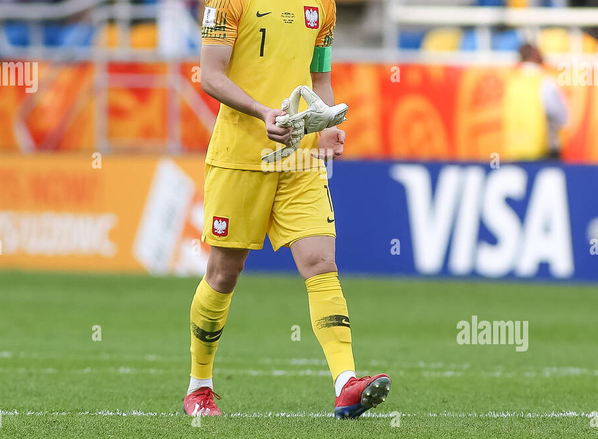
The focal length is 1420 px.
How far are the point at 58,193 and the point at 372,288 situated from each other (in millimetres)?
3979

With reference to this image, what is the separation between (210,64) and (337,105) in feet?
2.12

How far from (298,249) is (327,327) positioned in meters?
0.41

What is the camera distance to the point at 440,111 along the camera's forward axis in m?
16.6

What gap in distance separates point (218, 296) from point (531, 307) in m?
6.63

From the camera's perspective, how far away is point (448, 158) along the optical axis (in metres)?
16.4

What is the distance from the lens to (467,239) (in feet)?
49.9

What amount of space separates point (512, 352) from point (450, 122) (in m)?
6.37

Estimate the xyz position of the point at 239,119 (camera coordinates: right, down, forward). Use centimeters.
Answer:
(-30, -50, 708)

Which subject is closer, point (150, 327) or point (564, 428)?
point (564, 428)

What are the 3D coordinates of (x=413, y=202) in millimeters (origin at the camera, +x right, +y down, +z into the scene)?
(1240, -184, 15415)

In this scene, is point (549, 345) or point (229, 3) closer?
point (229, 3)

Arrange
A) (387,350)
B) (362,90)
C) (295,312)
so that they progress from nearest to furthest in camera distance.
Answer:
(387,350)
(295,312)
(362,90)

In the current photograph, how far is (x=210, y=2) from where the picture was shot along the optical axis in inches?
274

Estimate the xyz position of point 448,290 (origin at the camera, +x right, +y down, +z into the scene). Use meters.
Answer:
(1.54, 0.74, 14.69)

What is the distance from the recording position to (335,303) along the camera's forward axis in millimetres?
6978

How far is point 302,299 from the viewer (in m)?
14.0

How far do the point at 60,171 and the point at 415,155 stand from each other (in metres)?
4.13

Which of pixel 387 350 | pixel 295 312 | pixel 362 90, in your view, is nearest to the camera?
pixel 387 350

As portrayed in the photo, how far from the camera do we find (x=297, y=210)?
7047mm

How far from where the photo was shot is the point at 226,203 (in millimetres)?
7058

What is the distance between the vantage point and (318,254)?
6966 mm

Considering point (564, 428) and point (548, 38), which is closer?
point (564, 428)
